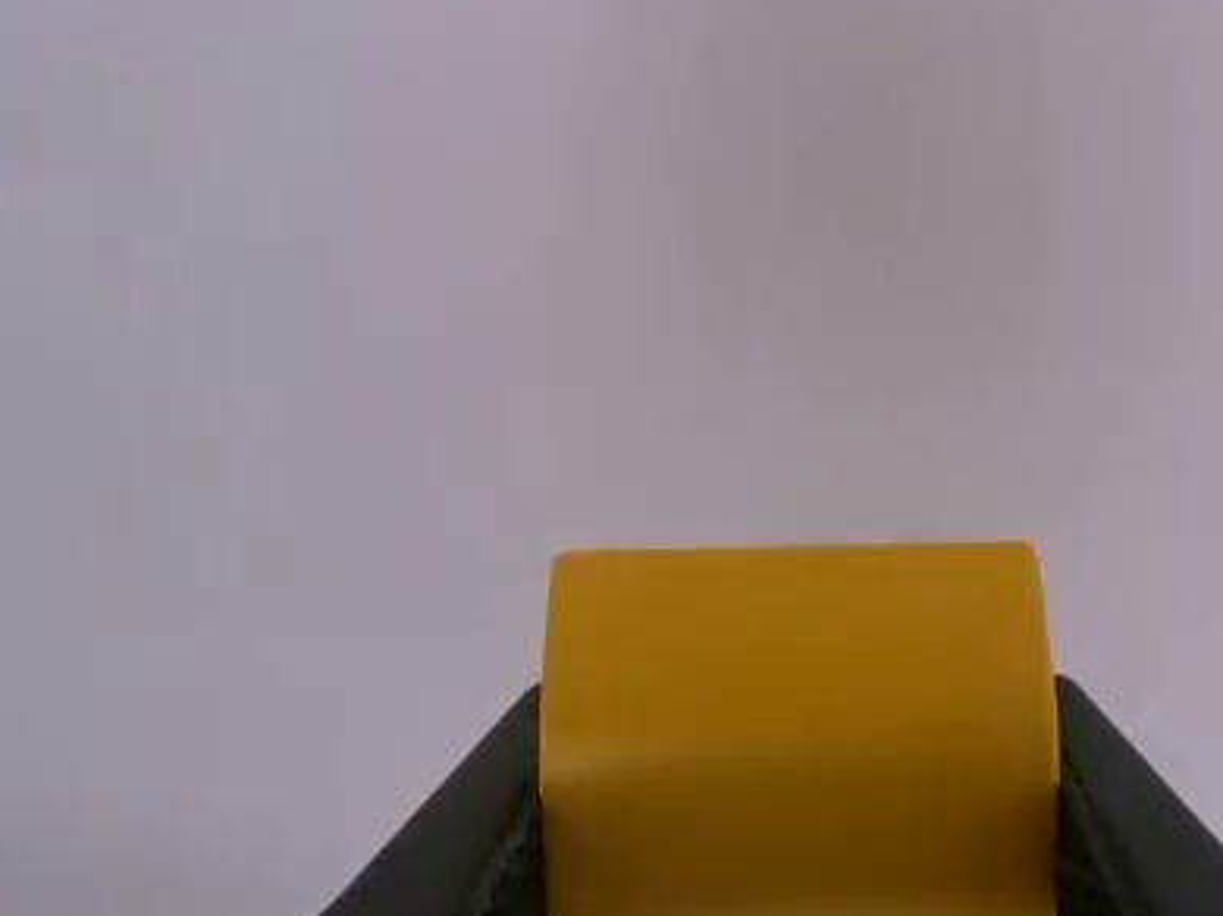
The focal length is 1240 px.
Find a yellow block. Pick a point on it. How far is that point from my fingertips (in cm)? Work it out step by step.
Where the fingertips would meet: at (809, 751), depth ~ 9.5 cm
Yellow block: at (801, 738), depth ~ 7.8 cm
Forward = object depth - fingertip depth = 7.8 - 9.5 = -1.7 cm
Right of the fingertips ~ -0.1 cm
Down from the fingertips ~ -0.7 cm
Straight-line distance = sqrt(forward**2 + right**2 + down**2) = sqrt((-1.7)**2 + (-0.1)**2 + (-0.7)**2) = 1.8 cm
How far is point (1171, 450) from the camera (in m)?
0.218
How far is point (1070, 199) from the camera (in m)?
0.200
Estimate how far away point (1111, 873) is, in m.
0.067
